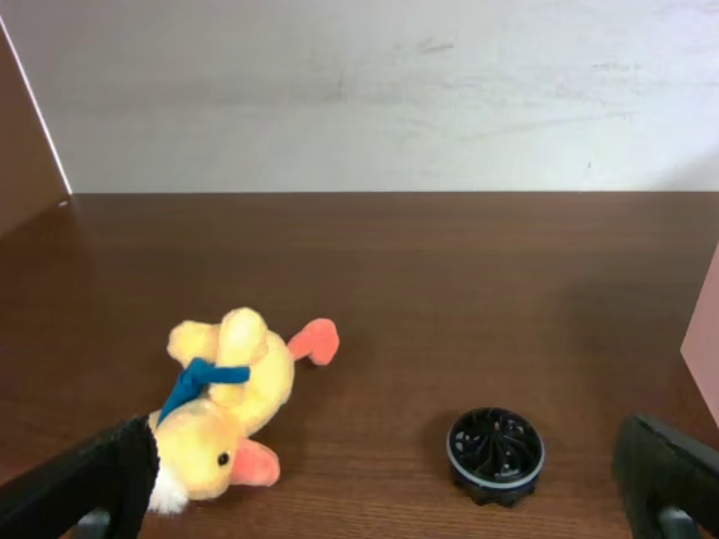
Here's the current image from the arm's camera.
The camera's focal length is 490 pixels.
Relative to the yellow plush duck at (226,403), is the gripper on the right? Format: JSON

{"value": true}

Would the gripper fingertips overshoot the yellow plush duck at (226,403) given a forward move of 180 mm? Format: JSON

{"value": true}

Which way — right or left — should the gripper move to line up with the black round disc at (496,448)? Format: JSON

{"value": "right"}

